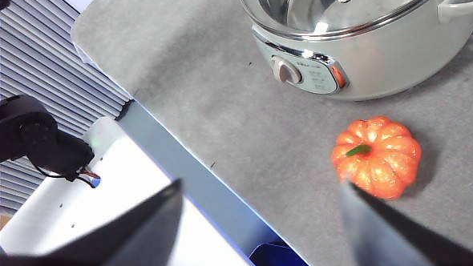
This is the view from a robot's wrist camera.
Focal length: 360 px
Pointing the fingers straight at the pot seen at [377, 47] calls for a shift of 10 cm right and 2 cm up.
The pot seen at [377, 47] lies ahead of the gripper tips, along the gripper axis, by 20 cm.
